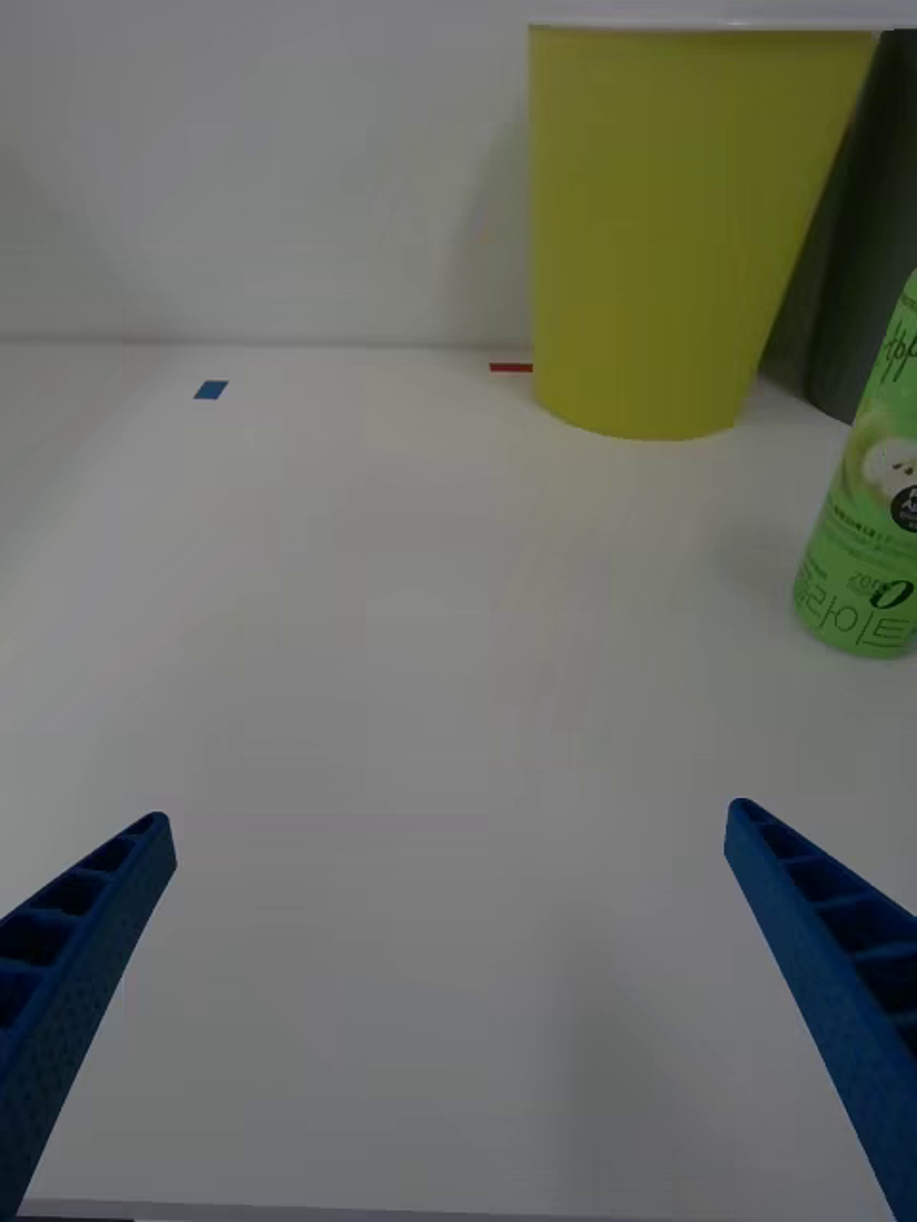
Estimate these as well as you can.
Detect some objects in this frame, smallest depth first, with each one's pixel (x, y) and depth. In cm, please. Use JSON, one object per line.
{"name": "green beverage can", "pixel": [856, 579], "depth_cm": 32.4}
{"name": "yellow trash bin", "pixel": [677, 176], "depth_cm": 40.9}
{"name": "dark gray bin", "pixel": [874, 254], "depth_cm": 48.4}

